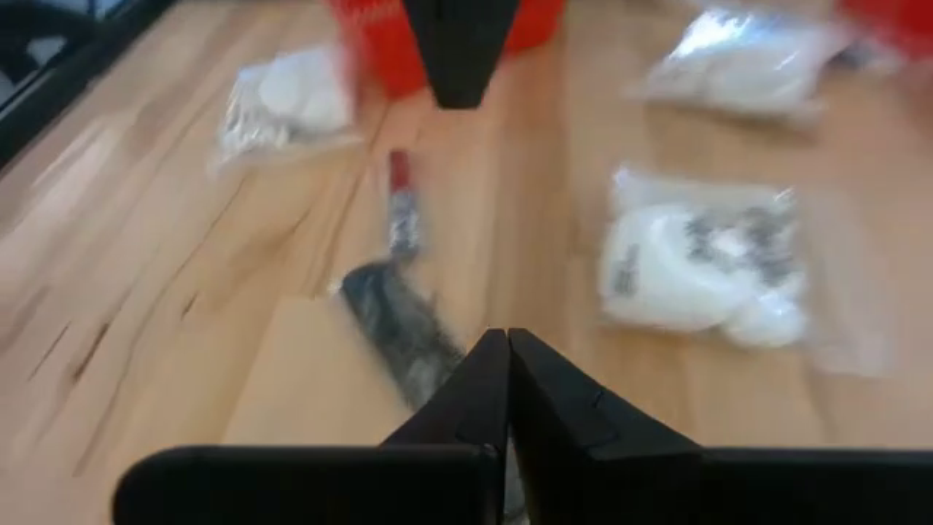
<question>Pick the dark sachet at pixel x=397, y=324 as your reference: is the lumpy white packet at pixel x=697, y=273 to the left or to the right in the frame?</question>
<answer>right</answer>
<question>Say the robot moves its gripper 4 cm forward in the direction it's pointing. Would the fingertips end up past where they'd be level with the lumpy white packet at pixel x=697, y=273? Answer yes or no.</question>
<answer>no</answer>
